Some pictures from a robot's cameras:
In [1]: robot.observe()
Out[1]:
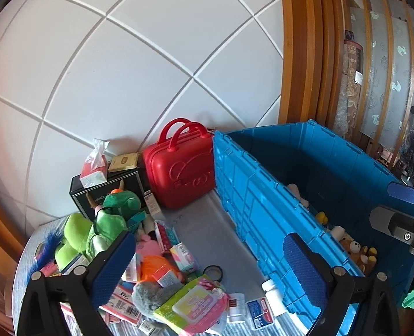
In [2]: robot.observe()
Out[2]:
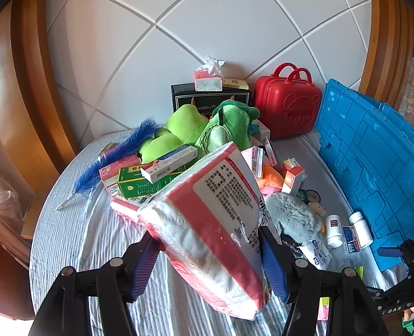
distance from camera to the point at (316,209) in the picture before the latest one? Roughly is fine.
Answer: 60 cm
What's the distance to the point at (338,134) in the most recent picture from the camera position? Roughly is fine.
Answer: 44 cm
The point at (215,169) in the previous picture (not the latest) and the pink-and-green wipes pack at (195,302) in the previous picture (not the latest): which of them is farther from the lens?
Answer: The point at (215,169) in the previous picture (not the latest)
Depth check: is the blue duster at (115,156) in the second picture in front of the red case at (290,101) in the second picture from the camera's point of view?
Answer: Yes
